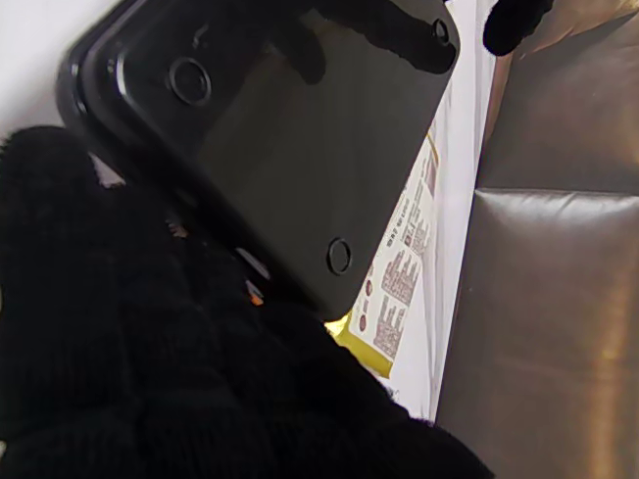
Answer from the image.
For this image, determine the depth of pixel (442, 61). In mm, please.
Depth: 209 millimeters.

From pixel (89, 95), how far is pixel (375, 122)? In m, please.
approx 0.085 meters

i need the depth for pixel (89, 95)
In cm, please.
Approximately 9.8 centimeters.

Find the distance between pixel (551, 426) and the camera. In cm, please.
Roughly 48.0 centimeters.

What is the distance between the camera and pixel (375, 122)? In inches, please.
Roughly 6.3 inches.

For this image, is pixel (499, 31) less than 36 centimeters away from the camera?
Yes.

